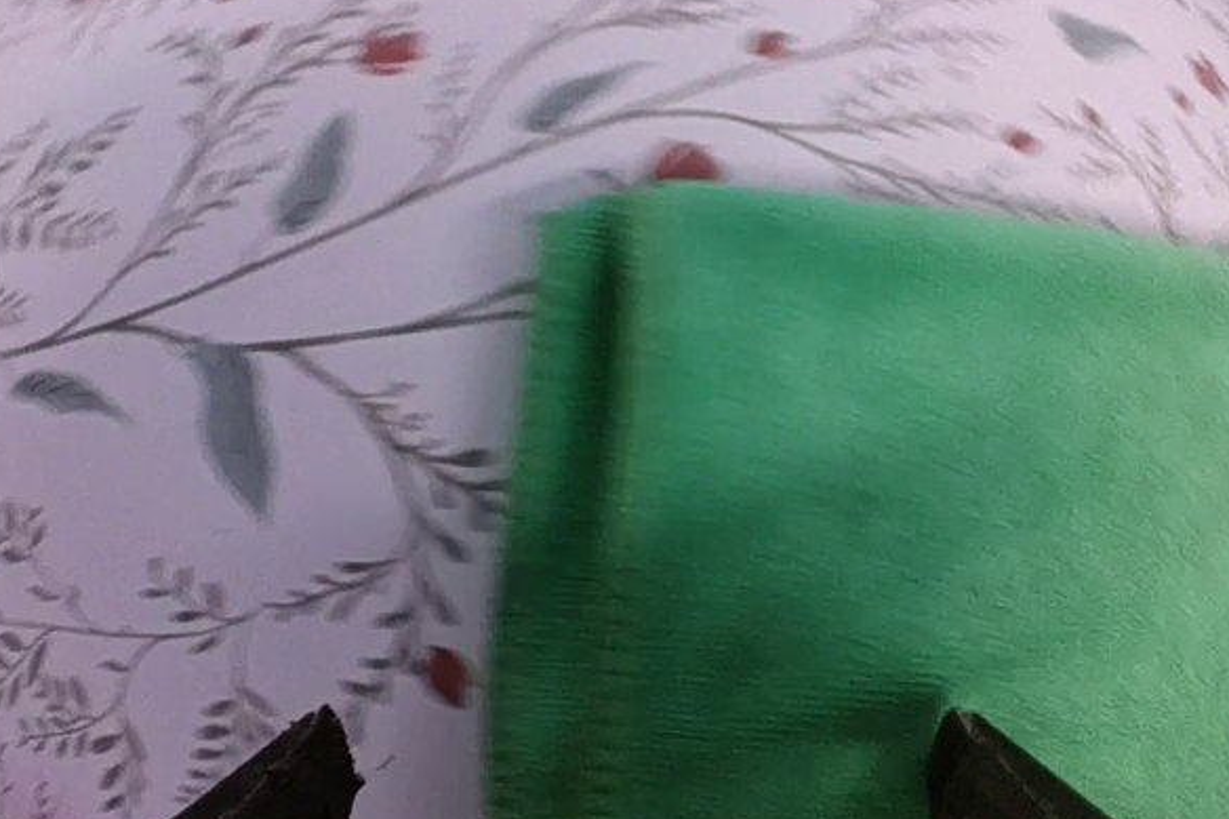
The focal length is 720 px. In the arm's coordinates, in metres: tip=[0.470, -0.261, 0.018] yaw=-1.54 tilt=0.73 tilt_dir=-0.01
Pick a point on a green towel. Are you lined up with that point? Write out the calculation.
Green towel: at (868, 470)
Where the gripper would land if lowered vertically: (640, 750)
Offset right in the picture ≈ 0.036 m
Offset up in the picture ≈ 0.043 m
Picture right, in the arm's axes = (cos(yaw), sin(yaw)) = (cos(-1.54), sin(-1.54)) = (0.031, -1.000)
Picture up, in the arm's axes = (-sin(yaw), cos(yaw)) = (1.000, 0.031)
Move = offset right · picture right + offset up · picture up = 0.036 · (0.031, -1.000) + 0.043 · (1.000, 0.031) = (0.044, -0.035) m
Goal = tip + move = (0.470, -0.261) + (0.044, -0.035) = (0.514, -0.296) m
Length of the move = √(0.044² + (-0.035)²) = 0.056 m
Lined up (within 0.02 m)? 0.056 ≥ 0.02, so no
